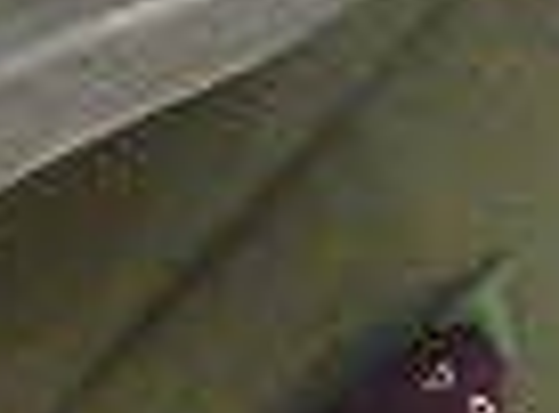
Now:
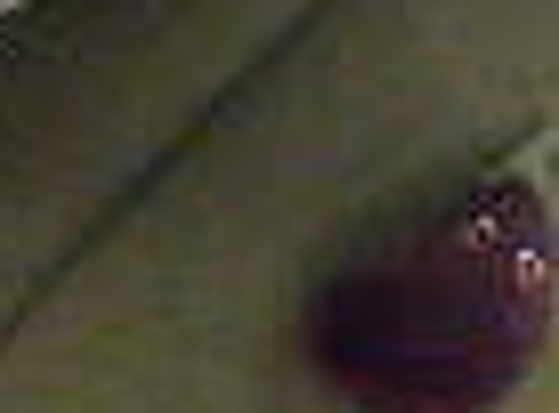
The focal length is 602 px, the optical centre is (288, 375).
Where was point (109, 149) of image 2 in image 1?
[112, 299]
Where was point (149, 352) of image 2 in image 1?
out of view
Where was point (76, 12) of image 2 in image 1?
[82, 169]
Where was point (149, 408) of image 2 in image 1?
out of view
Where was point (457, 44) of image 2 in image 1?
[426, 184]
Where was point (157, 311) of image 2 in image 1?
out of view
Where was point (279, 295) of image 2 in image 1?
out of view
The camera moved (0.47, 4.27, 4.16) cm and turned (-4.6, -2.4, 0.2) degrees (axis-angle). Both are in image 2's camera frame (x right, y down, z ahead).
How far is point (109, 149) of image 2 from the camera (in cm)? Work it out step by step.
Match in image 1: (112, 299)
Lens distortion: too large to triangulate
Depth: about 27.5 cm
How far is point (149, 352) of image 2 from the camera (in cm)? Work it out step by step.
Match in image 1: out of view, so can't triangulate
Depth: about 30.0 cm
